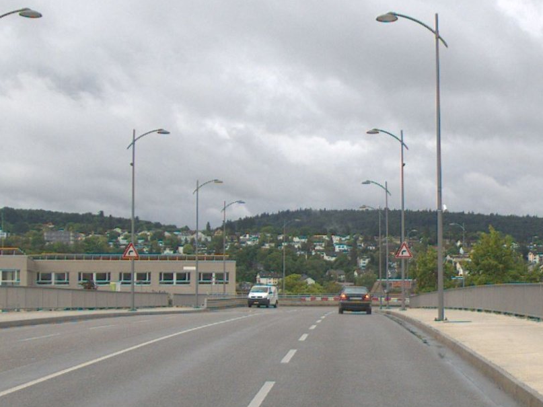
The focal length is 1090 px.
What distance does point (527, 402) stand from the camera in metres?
12.3

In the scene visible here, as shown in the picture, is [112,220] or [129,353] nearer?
[129,353]

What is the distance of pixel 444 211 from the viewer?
31.5 m

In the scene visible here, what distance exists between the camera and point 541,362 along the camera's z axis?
1559cm

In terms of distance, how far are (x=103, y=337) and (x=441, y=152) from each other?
12.8m

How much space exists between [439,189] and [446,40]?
417 cm

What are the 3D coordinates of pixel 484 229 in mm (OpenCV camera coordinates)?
(15630, 1791, 78812)

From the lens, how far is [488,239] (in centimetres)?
7802

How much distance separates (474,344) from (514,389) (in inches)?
230

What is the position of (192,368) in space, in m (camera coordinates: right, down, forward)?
(-1.17, 2.35, 16.26)

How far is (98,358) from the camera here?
57.9 feet

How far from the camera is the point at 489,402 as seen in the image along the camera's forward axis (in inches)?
484

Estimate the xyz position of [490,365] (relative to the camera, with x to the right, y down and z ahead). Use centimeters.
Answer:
(321, 227, 1569)

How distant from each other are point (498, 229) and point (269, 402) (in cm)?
6699

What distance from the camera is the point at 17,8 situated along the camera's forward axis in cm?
3275

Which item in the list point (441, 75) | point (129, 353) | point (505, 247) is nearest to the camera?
point (129, 353)

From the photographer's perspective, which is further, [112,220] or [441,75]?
[112,220]

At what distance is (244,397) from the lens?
12.9 m

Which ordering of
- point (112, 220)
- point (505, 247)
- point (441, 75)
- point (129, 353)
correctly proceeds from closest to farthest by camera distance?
point (129, 353), point (441, 75), point (112, 220), point (505, 247)

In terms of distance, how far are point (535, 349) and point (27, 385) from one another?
8334mm

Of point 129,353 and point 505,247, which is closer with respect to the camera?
point 129,353

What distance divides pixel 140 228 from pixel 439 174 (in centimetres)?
2616

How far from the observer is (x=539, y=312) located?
28.6 m
